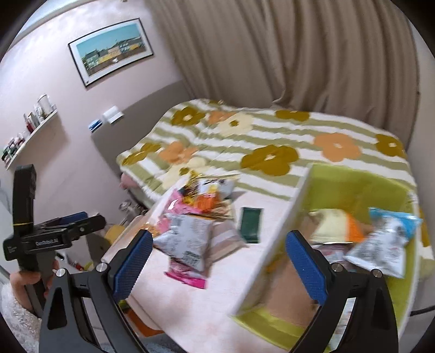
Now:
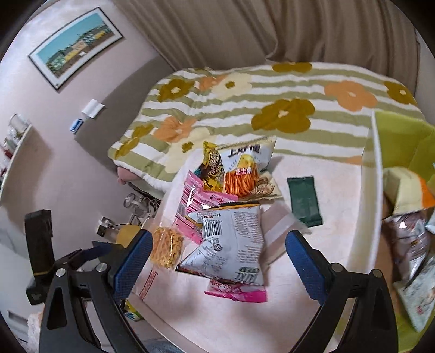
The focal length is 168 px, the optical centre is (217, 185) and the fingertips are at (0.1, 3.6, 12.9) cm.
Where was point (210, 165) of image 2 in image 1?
[190, 187]
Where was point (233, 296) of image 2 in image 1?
[183, 280]
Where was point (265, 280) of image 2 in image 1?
[206, 271]
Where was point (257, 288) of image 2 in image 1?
[200, 276]
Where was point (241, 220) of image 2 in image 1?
[196, 224]
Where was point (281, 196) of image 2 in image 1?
[232, 217]
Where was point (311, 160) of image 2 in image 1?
[267, 197]
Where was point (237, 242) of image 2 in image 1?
[189, 234]
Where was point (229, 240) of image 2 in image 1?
[184, 232]
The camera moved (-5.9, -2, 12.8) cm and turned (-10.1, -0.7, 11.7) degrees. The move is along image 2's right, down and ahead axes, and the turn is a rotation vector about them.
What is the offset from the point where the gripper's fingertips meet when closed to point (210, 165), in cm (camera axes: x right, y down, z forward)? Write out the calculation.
Same point in image 1: (190, 187)
Lens distortion: small
Corrected for the turn = (190, 187) rotated by (10.1, 0.7, -11.7) degrees = (190, 163)
Parallax in x = 190 − 210 = -20 px
Pixels from centre = 190 − 217 = -27 px
Depth = (focal length × move right − pixels from centre × move ahead) ÷ parallax = (168 × (-5.9) − (-27) × 12.8) ÷ (-20) = (-991.2 − (-345.6)) ÷ (-20) = -645.6 ÷ (-20) = 32.3 cm
Right of the camera = (x − centre x) × depth ÷ focal length = (210 − 217) × 32.3 ÷ 168 = -1.3 cm
Down from the camera = (y − centre y) × depth ÷ focal length = (165 − 185) × 32.3 ÷ 168 = -3.8 cm
Offset = (right, down, depth) − fingertips = (-1.3, -3.8, 32.3) − (0.1, 3.6, 12.9) = (-1.4, -7.4, 19.4) cm
Between the fingers? no
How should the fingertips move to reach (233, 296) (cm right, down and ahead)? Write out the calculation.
Same point in image 1: (183, 280)
Lens distortion: too large to triangulate
Depth by eye ≈ 21.9 cm
Right of the camera ≈ 2.5 cm
Down from the camera ≈ 17.4 cm
Offset = (right, down, depth) − fingertips = (2.5, 17.4, 21.9) − (0.1, 3.6, 12.9) = (2.4, 13.8, 9.0) cm
Between the fingers? no
